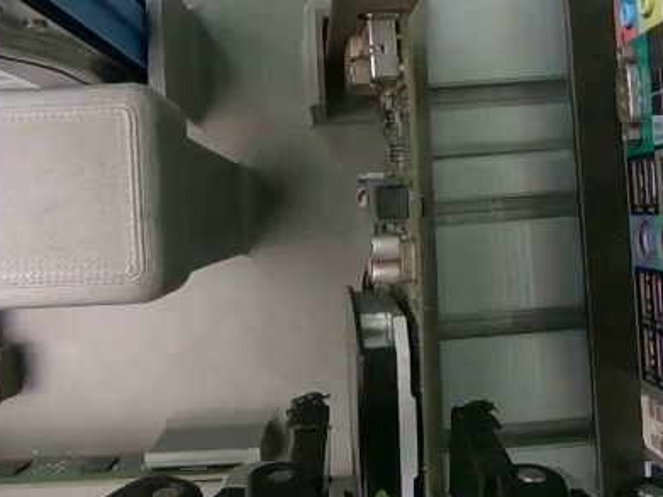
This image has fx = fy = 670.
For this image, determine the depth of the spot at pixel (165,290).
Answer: 9.1 cm
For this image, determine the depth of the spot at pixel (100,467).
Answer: 21.5 cm
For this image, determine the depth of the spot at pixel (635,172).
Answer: 20.2 cm
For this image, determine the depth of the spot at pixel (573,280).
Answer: 22.9 cm
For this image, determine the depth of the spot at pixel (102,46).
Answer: 16.2 cm
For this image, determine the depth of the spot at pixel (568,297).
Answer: 23.0 cm
